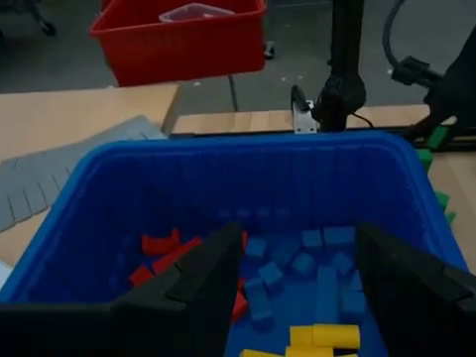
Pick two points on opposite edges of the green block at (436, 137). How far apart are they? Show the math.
True size ≈ 3.6 cm
Endpoints: (430, 147), (443, 127)
Apparent size = √((443 - 430)² + (147 - 127)²) = 24 px
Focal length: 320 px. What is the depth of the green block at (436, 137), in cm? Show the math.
Distance = focal length · true size / apparent size = 320 · 3.6 / 24 = 48.0 cm
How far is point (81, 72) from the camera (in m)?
2.763
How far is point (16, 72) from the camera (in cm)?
286.8
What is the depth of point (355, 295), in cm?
44.5
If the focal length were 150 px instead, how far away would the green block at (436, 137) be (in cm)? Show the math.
Distance = focal length · true size / apparent size = 150 · 3.6 / 24 = 22.5 cm
